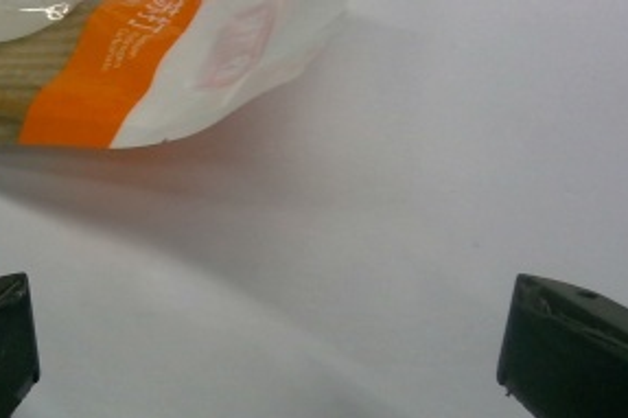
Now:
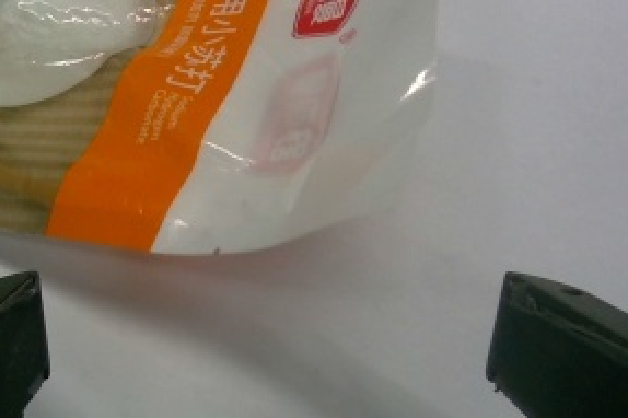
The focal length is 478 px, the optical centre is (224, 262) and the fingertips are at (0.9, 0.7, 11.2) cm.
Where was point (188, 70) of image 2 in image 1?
[149, 16]
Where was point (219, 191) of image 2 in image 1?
[170, 102]
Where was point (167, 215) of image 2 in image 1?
[125, 120]
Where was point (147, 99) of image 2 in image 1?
[112, 36]
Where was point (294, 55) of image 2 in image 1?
[240, 4]
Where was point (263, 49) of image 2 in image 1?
[215, 2]
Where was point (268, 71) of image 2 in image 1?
[217, 15]
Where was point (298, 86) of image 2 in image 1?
[241, 25]
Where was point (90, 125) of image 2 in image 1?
[60, 58]
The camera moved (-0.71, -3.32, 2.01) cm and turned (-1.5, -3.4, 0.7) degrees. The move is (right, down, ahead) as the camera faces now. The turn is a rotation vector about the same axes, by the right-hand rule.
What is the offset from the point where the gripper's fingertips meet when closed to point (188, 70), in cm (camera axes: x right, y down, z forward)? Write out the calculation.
Same point in image 1: (149, 16)
Lens distortion: small
Corrected for the turn = (149, 16) rotated by (1.5, 3.4, -0.7) degrees = (174, 3)
Shift in y = 3 - 70 = -67 px
Pixels from centre = 3 - 262 = -259 px
Depth = (focal length * move down - pixels from centre * move ahead) / shift = (478 * (-3.32) - (-259) * 2.01) / (-67) = (-1586.96 - (-520.59)) / (-67) = -1066.37 / (-67) = 15.9 cm
Right of the camera = (x - centre x) * depth / focal length = (188 - 224) * 15.9 / 478 = -1.2 cm
Down from the camera = (y - centre y) * depth / focal length = (70 - 262) * 15.9 / 478 = -6.4 cm
Offset = (right, down, depth) - fingertips = (-1.2, -6.4, 15.9) - (0.9, 0.7, 11.2) = (-2.1, -7.1, 4.7) cm
Between the fingers? no
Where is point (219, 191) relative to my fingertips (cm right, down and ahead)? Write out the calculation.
Same point in image 1: (170, 102)
Lens distortion: small
Corrected for the turn = (170, 102) rotated by (1.5, 3.4, -0.7) degrees = (196, 89)
Shift in y = 89 - 191 = -102 px
Pixels from centre = 89 - 262 = -173 px
Depth = (focal length * move down - pixels from centre * move ahead) / shift = (478 * (-3.32) - (-173) * 2.01) / (-102) = (-1586.96 - (-347.73)) / (-102) = -1239.23 / (-102) = 12.1 cm
Right of the camera = (x - centre x) * depth / focal length = (219 - 224) * 12.1 / 478 = -0.1 cm
Down from the camera = (y - centre y) * depth / focal length = (191 - 262) * 12.1 / 478 = -1.8 cm
Offset = (right, down, depth) - fingertips = (-0.1, -1.8, 12.1) - (0.9, 0.7, 11.2) = (-1.0, -2.5, 0.9) cm
Between the fingers? no
